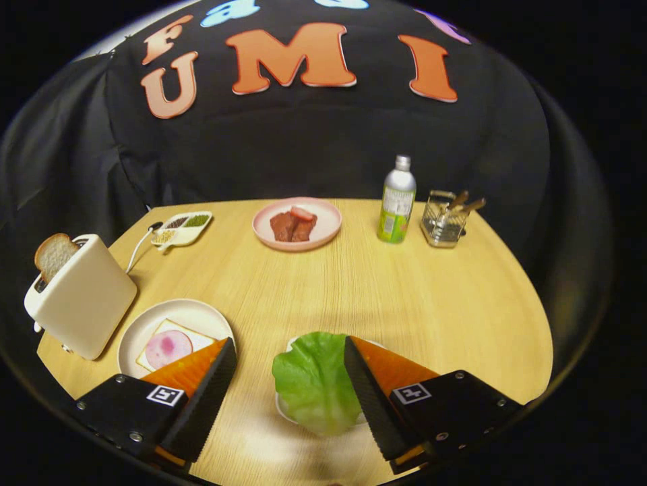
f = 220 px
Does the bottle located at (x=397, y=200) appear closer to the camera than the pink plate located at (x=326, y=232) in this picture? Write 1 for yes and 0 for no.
1
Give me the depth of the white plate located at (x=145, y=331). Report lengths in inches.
Estimated at 9.6 in.
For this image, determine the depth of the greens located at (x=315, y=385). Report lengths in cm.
15.5 cm, roughly.
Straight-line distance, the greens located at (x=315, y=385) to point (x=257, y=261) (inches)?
Around 12.6 in.
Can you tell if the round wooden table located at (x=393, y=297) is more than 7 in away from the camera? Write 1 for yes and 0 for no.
1
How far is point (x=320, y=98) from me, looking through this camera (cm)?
Roughly 51.8 cm from the viewpoint.
